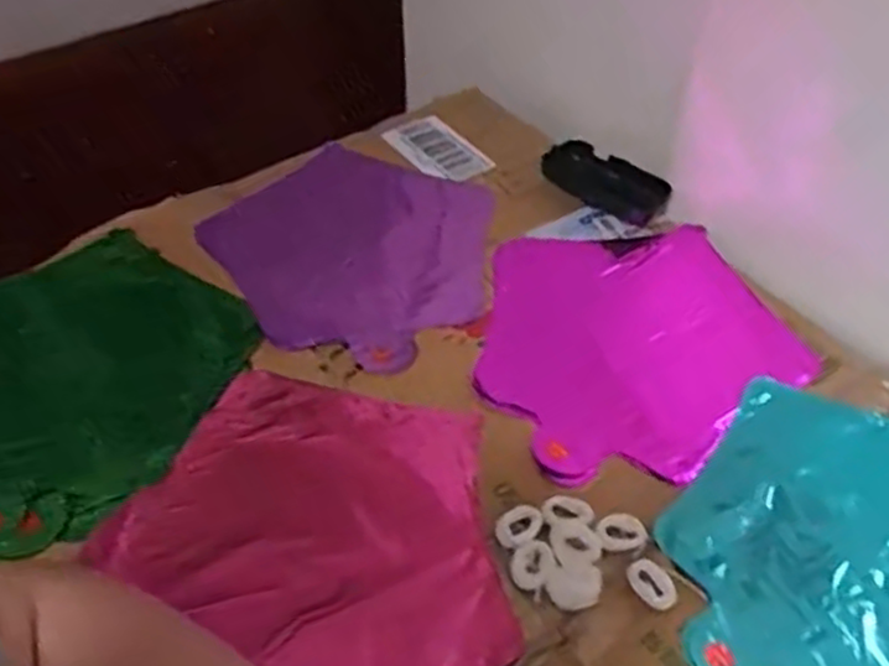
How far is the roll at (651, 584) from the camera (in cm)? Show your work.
Opposite edges: (632, 562), (673, 606)
Real size ≈ 3.3 cm
Apparent size = √((673 - 632)² + (606 - 562)²) = 60 px
Focal length ≈ 850 px
Distance from the camera = focal length × real size / apparent size = 850 × 3.3 / 60 = 46.8 cm
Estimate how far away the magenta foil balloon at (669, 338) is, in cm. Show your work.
Opposite edges: (474, 364), (822, 362)
Real size ≈ 25.2 cm
Apparent size = √((822 - 474)² + (364 - 362)²) = 348 px
Distance from the camera = focal length × real size / apparent size = 850 × 25.2 / 348 = 61.6 cm
